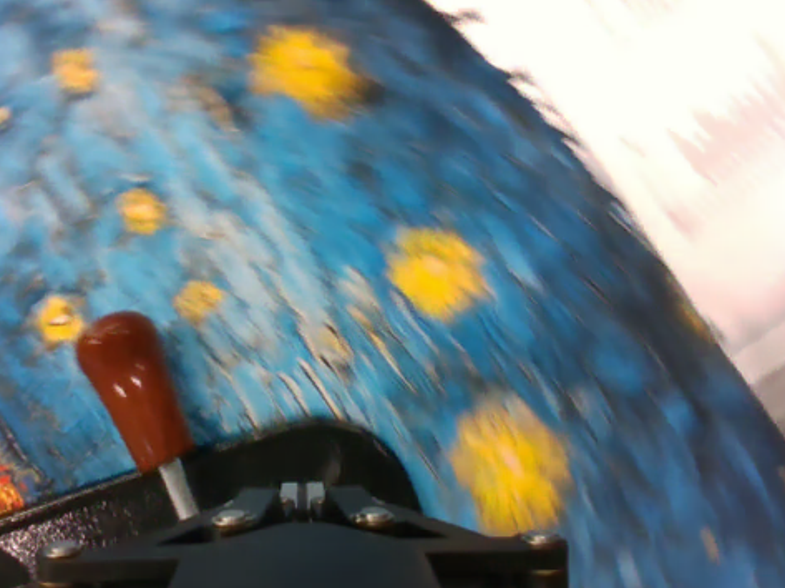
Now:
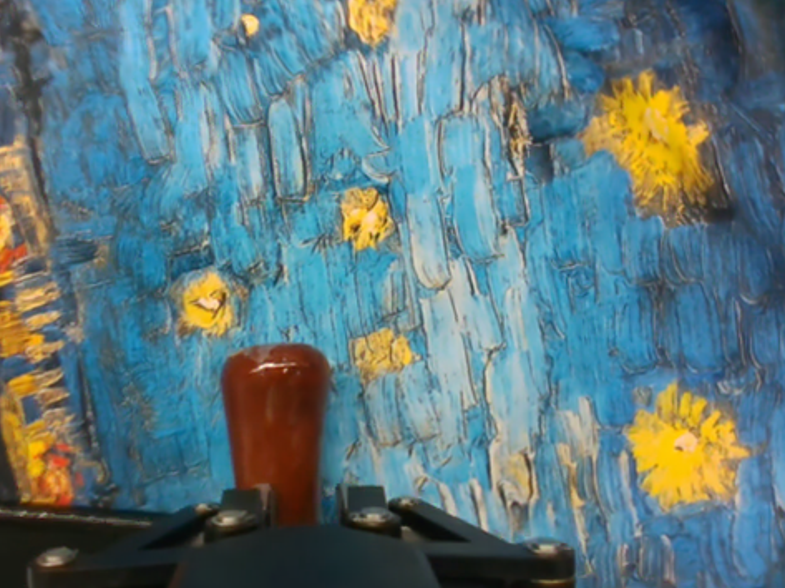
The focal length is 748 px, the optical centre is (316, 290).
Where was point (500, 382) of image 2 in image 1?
[287, 282]
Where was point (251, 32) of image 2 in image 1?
[4, 119]
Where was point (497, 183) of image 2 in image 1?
[221, 149]
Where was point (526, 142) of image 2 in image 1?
[225, 109]
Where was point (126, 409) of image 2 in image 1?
[35, 421]
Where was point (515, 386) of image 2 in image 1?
[298, 280]
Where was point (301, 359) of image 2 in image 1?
[119, 323]
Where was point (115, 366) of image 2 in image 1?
[14, 394]
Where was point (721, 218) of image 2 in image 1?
[383, 102]
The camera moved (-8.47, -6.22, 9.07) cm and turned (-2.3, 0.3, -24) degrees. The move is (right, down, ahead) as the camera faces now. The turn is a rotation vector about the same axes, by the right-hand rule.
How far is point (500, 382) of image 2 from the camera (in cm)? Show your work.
Same point in image 1: (287, 282)
Lens distortion: small
Corrected for the turn = (287, 282) rotated by (2.3, -0.3, 24) degrees = (295, 241)
Shift in x = 295 - 500 = -205 px
Pixels from centre = 295 - 316 = -21 px
Depth = (focal length * move right - pixels from centre * move ahead) / shift = (748 * (-8.47) - (-21) * 9.07) / (-205) = (-6335.56 - (-190.47)) / (-205) = -6145.09 / (-205) = 30.0 cm
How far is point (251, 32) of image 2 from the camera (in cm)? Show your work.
Same point in image 1: (4, 119)
Lens distortion: small
Corrected for the turn = (4, 119) rotated by (2.3, -0.3, 24) degrees = (100, -28)
Shift in x = 100 - 251 = -151 px
Pixels from centre = 100 - 316 = -216 px
Depth = (focal length * move right - pixels from centre * move ahead) / shift = (748 * (-8.47) - (-216) * 9.07) / (-151) = (-6335.56 - (-1959.12)) / (-151) = -4376.44 / (-151) = 29.0 cm
